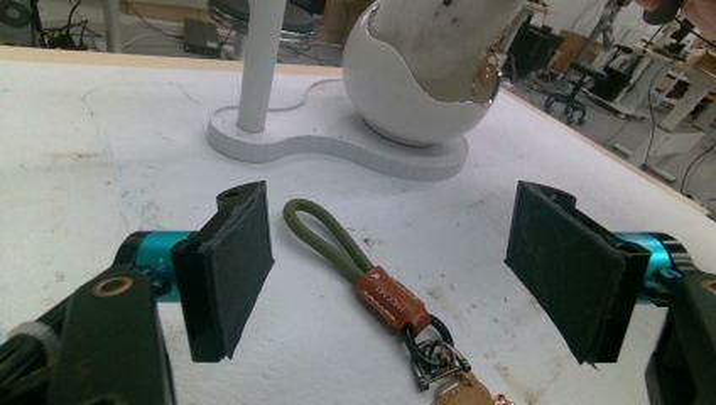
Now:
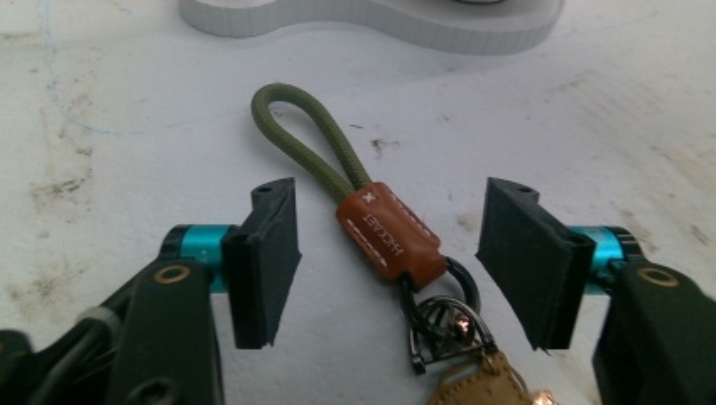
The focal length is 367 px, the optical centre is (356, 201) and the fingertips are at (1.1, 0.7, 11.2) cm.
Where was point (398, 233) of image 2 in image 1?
[398, 298]
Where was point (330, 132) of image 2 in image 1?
[339, 233]
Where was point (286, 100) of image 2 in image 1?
[304, 210]
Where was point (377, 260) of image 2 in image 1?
[388, 317]
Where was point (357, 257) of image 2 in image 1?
[372, 317]
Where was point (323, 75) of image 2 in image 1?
[321, 192]
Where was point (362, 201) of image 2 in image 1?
[371, 278]
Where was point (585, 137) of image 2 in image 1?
[495, 237]
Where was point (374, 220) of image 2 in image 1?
[382, 290]
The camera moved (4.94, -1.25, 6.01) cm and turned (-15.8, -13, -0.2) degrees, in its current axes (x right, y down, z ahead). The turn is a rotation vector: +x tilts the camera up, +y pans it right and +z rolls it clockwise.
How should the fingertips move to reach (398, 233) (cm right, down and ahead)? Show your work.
Match in image 1: (398, 298)
Lens distortion: small
Without the rotation = (398, 298) rotated by (15.8, 13, 0.2) degrees = (483, 197)
Shift in x = 483 - 398 = 85 px
Pixels from centre = 483 - 356 = 127 px
Depth = (focal length · move right - pixels from centre · move ahead) / shift = (367 · 4.94 - 127 · 6.01) / 85 = (1812.98 - 763.27) / 85 = 1049.71 / 85 = 12.3 cm
Right of the camera = (x - centre x) · depth / focal length = (398 - 356) · 12.3 / 367 = 1.4 cm
Down from the camera = (y - centre y) · depth / focal length = (233 - 201) · 12.3 / 367 = 1.1 cm
Offset = (right, down, depth) - fingertips = (1.4, 1.1, 12.3) - (1.1, 0.7, 11.2) = (0.3, 0.4, 1.1) cm
Is that point where the fingertips would close? maybe
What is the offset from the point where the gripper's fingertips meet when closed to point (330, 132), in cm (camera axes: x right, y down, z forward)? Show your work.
Match in image 1: (339, 233)
Lens distortion: small
Without the rotation = (339, 233) rotated by (15.8, 13, 0.2) degrees = (424, 130)
Shift in x = 424 - 330 = 94 px
Pixels from centre = 424 - 356 = 68 px
Depth = (focal length · move right - pixels from centre · move ahead) / shift = (367 · 4.94 - 68 · 6.01) / 94 = (1812.98 - 408.68) / 94 = 1404.3 / 94 = 14.9 cm
Right of the camera = (x - centre x) · depth / focal length = (330 - 356) · 14.9 / 367 = -1.1 cm
Down from the camera = (y - centre y) · depth / focal length = (132 - 201) · 14.9 / 367 = -2.8 cm
Offset = (right, down, depth) - fingertips = (-1.1, -2.8, 14.9) - (1.1, 0.7, 11.2) = (-2.2, -3.5, 3.7) cm
Is that point where the fingertips would close? no
